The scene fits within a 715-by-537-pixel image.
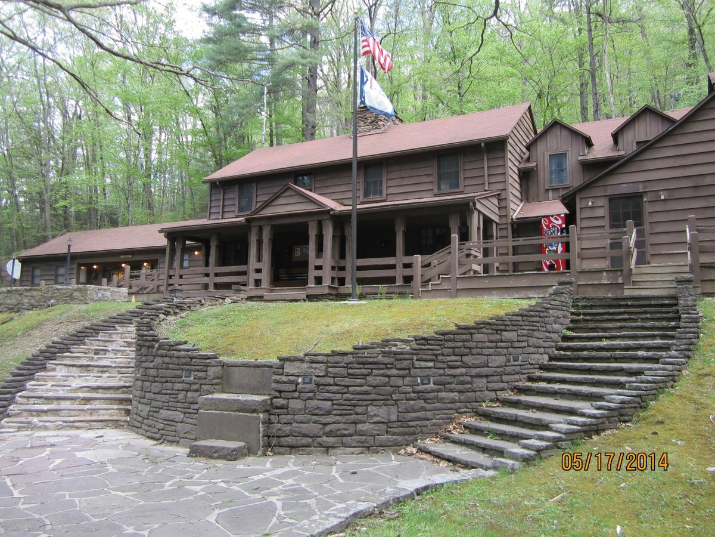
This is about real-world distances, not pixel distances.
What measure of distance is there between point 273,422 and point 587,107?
29.4 meters

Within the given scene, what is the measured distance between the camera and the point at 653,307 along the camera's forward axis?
934 centimetres

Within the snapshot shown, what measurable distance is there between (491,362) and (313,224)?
9.13m

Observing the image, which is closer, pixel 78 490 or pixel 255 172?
pixel 78 490

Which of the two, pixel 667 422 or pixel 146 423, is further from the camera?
pixel 146 423

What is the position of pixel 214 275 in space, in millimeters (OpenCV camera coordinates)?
(-5606, 269, 19750)

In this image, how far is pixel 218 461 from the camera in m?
6.65

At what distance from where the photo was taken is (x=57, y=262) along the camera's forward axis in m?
28.5

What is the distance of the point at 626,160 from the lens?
43.7 feet

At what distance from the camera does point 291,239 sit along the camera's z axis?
19.7 metres

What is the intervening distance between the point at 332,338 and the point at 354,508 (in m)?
3.47

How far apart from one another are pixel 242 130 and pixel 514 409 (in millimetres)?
29776

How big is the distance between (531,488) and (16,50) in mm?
11007

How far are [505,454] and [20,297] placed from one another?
2070cm

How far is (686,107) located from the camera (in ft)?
70.1

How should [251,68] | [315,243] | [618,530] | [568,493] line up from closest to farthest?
[618,530], [568,493], [315,243], [251,68]

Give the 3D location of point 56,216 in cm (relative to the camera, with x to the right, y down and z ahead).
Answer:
(-2378, -412, 3969)

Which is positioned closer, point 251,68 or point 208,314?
point 208,314

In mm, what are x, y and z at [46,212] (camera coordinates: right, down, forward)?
(-22505, -4027, 36344)

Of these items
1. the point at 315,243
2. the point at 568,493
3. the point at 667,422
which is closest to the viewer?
the point at 568,493

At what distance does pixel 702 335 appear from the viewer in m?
7.87

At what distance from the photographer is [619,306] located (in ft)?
31.9

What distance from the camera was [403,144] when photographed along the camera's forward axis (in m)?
18.1
